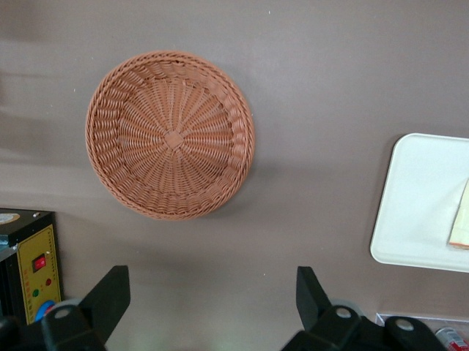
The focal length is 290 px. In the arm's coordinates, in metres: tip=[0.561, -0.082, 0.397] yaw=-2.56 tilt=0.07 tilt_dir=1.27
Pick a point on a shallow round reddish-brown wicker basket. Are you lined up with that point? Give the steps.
Shallow round reddish-brown wicker basket: at (170, 128)
Going straight down, the gripper lands at: (239, 167)
Gap right in the picture ≈ -0.126 m
Gap up in the picture ≈ 0.070 m
Picture right, in the arm's axes = (cos(yaw), sin(yaw)) = (cos(-2.56), sin(-2.56)) = (-0.836, -0.549)
Picture up, in the arm's axes = (-sin(yaw), cos(yaw)) = (0.549, -0.836)
Move = gap right × picture right + gap up × picture up = -0.126 × (-0.836, -0.549) + 0.070 × (0.549, -0.836) = (0.144, 0.011) m
Goal = tip + move = (0.561, -0.082) + (0.144, 0.011) = (0.705, -0.071) m
Distance to move = √(0.144² + 0.011²) = 0.144 m
Lined up (within 0.02 m)? 0.144 ≥ 0.02, so no
